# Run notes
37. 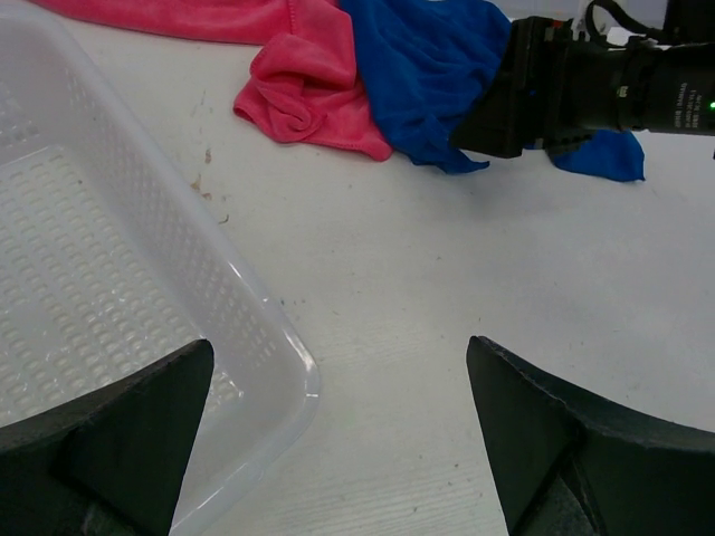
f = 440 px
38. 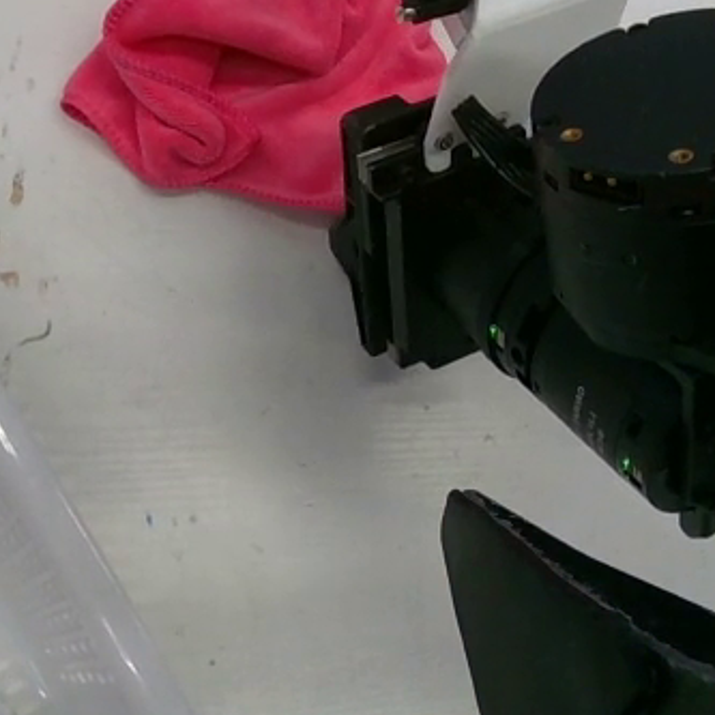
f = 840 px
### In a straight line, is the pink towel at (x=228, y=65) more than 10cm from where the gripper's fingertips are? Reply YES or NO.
YES

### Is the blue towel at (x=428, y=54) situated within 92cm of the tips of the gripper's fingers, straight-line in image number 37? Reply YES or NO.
YES

